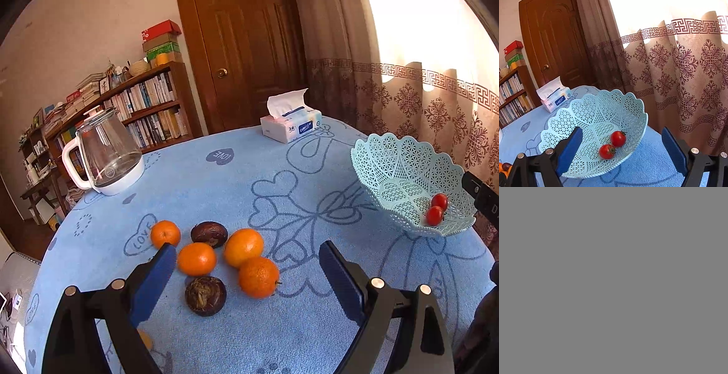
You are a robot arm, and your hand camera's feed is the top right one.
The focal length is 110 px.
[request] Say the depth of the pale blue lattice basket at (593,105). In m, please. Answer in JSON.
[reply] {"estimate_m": 0.290}
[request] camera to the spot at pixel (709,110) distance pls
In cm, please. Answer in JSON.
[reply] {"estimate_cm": 36.6}
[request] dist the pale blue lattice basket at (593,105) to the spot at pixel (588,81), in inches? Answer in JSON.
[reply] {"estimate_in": 47.2}
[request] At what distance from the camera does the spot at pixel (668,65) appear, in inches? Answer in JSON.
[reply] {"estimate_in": 21.1}
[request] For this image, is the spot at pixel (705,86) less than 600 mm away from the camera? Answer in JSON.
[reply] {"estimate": true}
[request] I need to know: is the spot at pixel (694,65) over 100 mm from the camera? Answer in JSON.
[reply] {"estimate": true}
